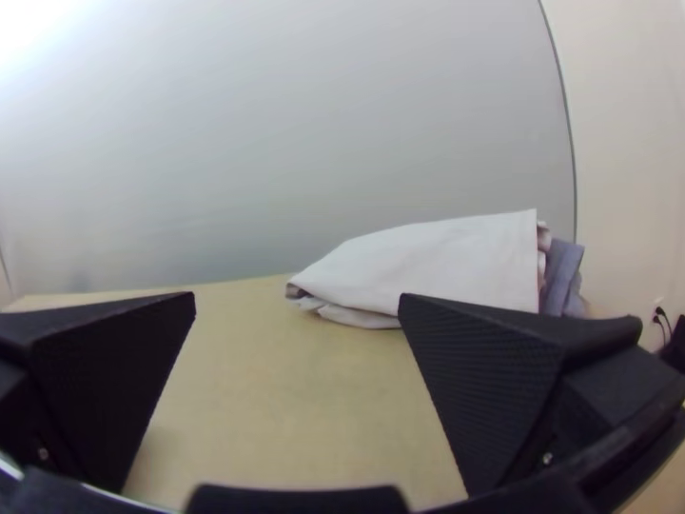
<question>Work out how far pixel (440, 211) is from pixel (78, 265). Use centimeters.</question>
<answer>About 97.3 cm.</answer>
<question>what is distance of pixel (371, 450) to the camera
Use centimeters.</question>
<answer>About 21.0 cm.</answer>
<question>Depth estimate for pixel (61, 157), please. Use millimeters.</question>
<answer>About 616 mm.</answer>
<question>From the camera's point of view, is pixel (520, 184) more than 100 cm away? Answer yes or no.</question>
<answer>No.</answer>
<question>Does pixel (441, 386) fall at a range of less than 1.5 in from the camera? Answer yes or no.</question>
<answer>No.</answer>
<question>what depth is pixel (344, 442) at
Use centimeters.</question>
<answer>About 22.1 cm.</answer>
